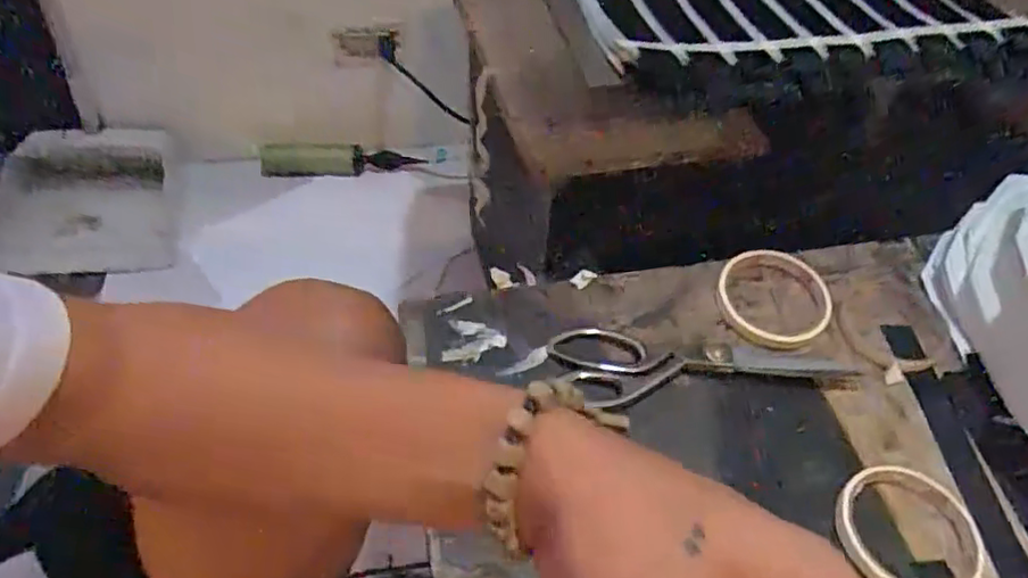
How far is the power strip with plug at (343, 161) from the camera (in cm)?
122.2
